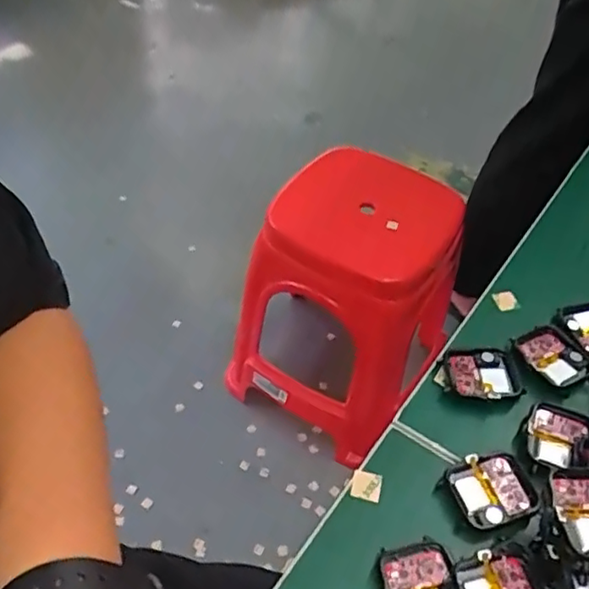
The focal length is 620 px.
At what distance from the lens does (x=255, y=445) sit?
113.7 cm

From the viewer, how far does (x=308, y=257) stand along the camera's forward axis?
0.90m

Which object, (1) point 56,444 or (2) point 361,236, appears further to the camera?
(2) point 361,236

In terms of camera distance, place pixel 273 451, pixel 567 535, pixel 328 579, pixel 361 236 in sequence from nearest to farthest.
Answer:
pixel 567 535 < pixel 328 579 < pixel 361 236 < pixel 273 451

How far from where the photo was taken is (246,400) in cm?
119.0

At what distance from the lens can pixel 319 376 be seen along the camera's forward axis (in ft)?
4.53

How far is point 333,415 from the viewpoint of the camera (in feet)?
3.40

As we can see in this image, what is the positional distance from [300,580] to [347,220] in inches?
30.26

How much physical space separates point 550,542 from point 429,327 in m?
0.97

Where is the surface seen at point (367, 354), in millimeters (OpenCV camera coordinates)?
(110, 90, 937)

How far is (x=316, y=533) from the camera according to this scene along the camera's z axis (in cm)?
32.0

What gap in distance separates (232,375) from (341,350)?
0.25 m

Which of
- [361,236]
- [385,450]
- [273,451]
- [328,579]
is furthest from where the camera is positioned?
[273,451]

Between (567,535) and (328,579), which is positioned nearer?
(567,535)

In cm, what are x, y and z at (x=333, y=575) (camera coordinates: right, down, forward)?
(1.9, 13.8, 30.5)

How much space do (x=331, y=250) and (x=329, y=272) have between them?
0.21 metres

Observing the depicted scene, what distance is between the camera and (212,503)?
1.10 m

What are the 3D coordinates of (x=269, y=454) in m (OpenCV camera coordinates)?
(-0.045, 0.290, 1.123)

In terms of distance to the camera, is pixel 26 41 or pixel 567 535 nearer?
pixel 567 535

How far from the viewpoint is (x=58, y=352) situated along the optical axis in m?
0.35

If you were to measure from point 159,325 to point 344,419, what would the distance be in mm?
1093

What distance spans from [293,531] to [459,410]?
2.481ft

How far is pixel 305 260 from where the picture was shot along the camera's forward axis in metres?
0.90
